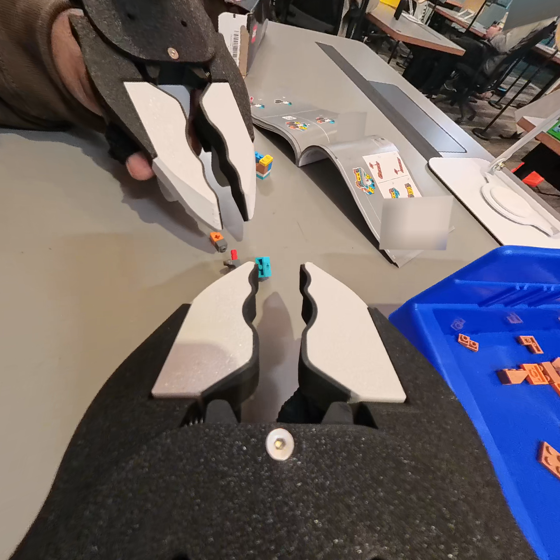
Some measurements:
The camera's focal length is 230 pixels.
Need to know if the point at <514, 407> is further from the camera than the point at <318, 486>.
yes

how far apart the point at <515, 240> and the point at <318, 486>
408 mm

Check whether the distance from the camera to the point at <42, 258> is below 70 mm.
no

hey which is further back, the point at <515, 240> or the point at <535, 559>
the point at <515, 240>

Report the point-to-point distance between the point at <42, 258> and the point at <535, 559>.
252 mm

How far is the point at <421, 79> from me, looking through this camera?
2982 mm

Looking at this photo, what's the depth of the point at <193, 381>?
66 mm

